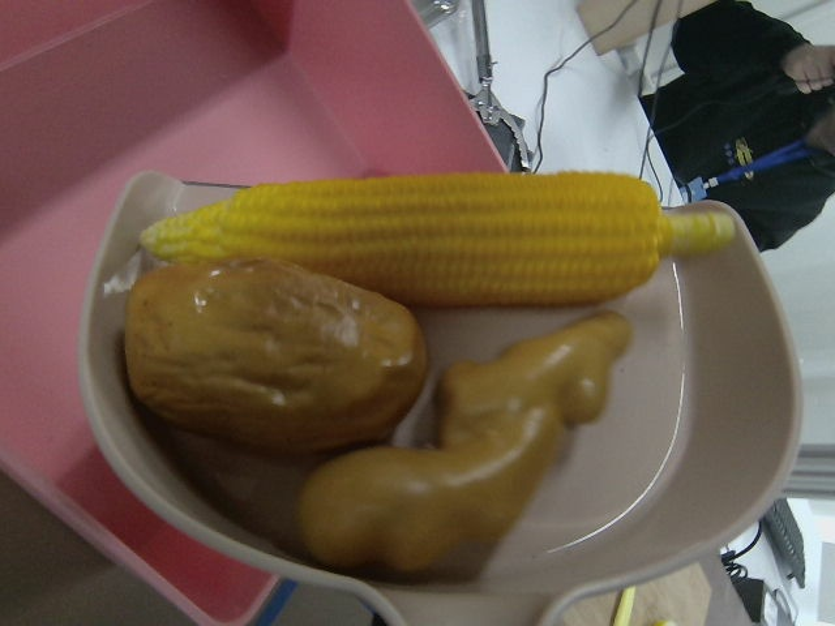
What is the real-world size of the corn at its longest (inches)? Tell me briefly. Answer: It's about 8.0 in long.
From the camera's point of view, which is nearer: the corn or the tan ginger root seen at column 389, row 507? Tell me briefly. Answer: the tan ginger root
How far should the jaws open to grab the corn (inches)? Tell me briefly. Answer: About 1.5 in, judging by the image.
